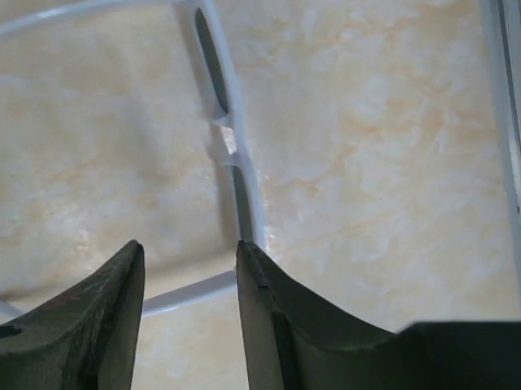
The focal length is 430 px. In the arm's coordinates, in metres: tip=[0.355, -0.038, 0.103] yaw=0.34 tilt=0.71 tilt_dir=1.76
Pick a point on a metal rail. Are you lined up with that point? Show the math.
Metal rail: pixel (509, 89)
Spot straight below the gripper: (173, 199)
Gap right in the picture ≈ 0.200 m
Gap up in the picture ≈ 0.064 m
Picture right, in the arm's axes = (cos(yaw), sin(yaw)) = (cos(0.34), sin(0.34)) = (0.943, 0.333)
Picture up, in the arm's axes = (-sin(yaw), cos(yaw)) = (-0.333, 0.943)
Move = gap right · picture right + gap up · picture up = 0.200 · (0.943, 0.333) + 0.064 · (-0.333, 0.943) = (0.167, 0.127) m
Target = tip + move = (0.355, -0.038) + (0.167, 0.127) = (0.522, 0.089) m
Distance to move = √(0.167² + 0.127²) = 0.210 m
Lined up (within 0.02 m)? 0.210 ≥ 0.02, so no
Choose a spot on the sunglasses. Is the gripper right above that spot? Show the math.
Sunglasses: pixel (223, 110)
Spot straight below the gripper: (173, 199)
Gap right in the picture ≈ 0.027 m
Gap up in the picture ≈ 0.049 m
Picture right, in the arm's axes = (cos(yaw), sin(yaw)) = (cos(0.34), sin(0.34)) = (0.943, 0.333)
Picture up, in the arm's axes = (-sin(yaw), cos(yaw)) = (-0.333, 0.943)
Move = gap right · picture right + gap up · picture up = 0.027 · (0.943, 0.333) + 0.049 · (-0.333, 0.943) = (0.009, 0.055) m
Target = tip + move = (0.355, -0.038) + (0.009, 0.055) = (0.364, 0.017) m
Distance to move = √(0.009² + 0.055²) = 0.056 m
Lined up (within 0.02 m)? 0.056 ≥ 0.02, so no
